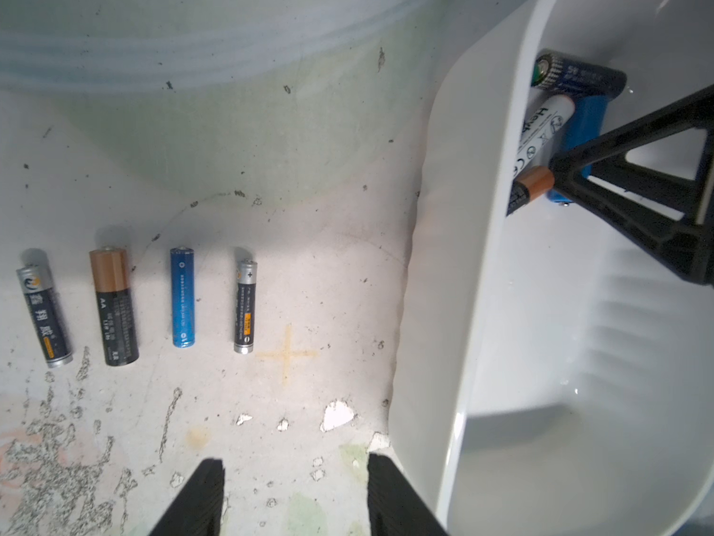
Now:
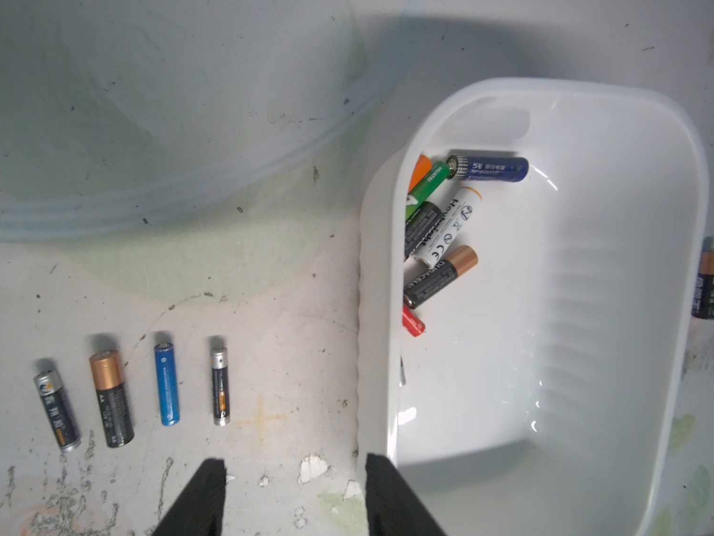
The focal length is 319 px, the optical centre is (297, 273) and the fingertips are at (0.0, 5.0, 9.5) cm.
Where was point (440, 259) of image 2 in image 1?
[513, 180]
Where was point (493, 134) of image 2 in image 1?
[596, 32]
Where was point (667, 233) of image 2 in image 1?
out of view
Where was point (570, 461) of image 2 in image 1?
[618, 428]
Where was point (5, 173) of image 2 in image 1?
out of view
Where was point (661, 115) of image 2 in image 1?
out of view
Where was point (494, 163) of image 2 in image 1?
[591, 70]
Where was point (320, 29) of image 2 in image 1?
out of view
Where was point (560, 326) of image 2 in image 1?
[622, 282]
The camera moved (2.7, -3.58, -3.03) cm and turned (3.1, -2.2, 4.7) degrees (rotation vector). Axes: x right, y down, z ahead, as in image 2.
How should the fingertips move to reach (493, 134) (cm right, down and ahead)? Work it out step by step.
Same point in image 1: (596, 32)
Lens distortion: small
With the camera's turn undone = (596, 32) rotated by (-3.1, 2.2, -4.7) degrees = (587, 27)
Disparity in y = 27 - 134 = -107 px
Pixels from centre = 27 - 273 = -246 px
Depth = (focal length * move down - pixels from centre * move ahead) / disparity = (319 * (-3.58) - (-246) * (-3.03)) / (-107) = (-1142.02 - 745.38) / (-107) = -1887.4 / (-107) = 17.6 cm
Right of the camera ≈ 10.9 cm
Down from the camera ≈ -7.2 cm
From the fingertips = (right, down, depth) - fingertips = (10.9, -7.2, 17.6) - (0.0, 5.0, 9.5) = (10.9, -12.2, 8.1) cm
Would the fingertips close on that exact spot? no
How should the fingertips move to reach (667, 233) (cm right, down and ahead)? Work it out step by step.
Same point in image 1: out of view, so can't triangulate
Depth by eye ≈ 15.7 cm
Right of the camera = (x - centre x) * depth / focal length = (667 - 297) * 15.7 / 319 = 18.2 cm
Down from the camera = (y - centre y) * depth / focal length = (233 - 273) * 15.7 / 319 = -2.0 cm
From the fingertips = (right, down, depth) - fingertips = (18.2, -2.0, 15.7) - (0.0, 5.0, 9.5) = (18.2, -7.0, 6.2) cm
Would the fingertips close on that exact spot? no
